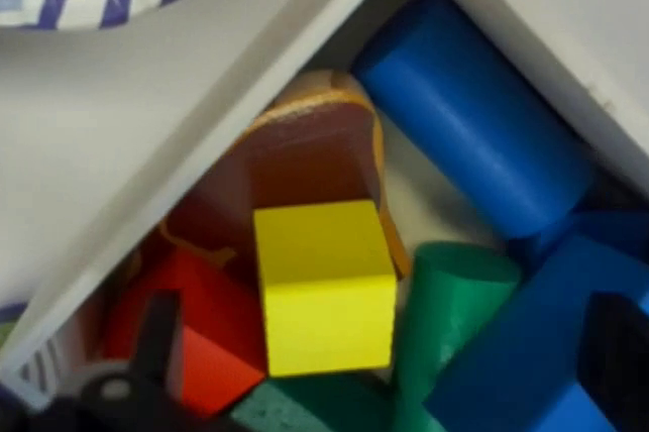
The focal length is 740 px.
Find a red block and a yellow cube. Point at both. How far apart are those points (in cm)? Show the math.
Red block: at (218, 369), depth ~ 17.9 cm
Yellow cube: at (321, 240), depth ~ 17.6 cm
Difference across the image ~ 4.0 cm
Depth difference = 17.9 - 17.6 = 0.3 cm
Straight-line distance = sqrt(difference across the image**2 + depth difference**2) = sqrt(4.0**2 + 0.3**2) = 4.0 cm
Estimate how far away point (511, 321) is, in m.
0.184
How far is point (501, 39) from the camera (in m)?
0.169
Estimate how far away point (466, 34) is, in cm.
17.5
